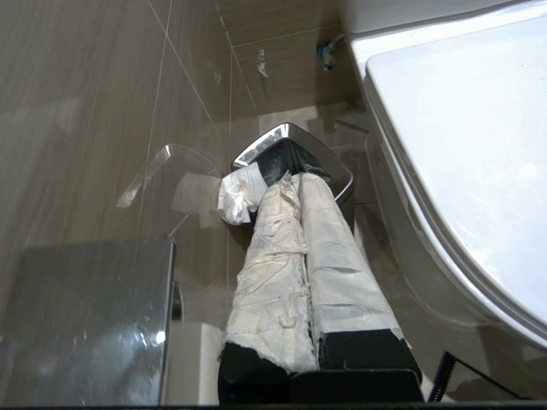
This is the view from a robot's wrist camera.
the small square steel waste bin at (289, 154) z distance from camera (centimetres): 89
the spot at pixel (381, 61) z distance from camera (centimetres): 61
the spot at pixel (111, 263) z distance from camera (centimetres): 22
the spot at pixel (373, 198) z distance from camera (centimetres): 100
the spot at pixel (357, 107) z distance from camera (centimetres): 116
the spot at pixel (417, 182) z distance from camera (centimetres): 51
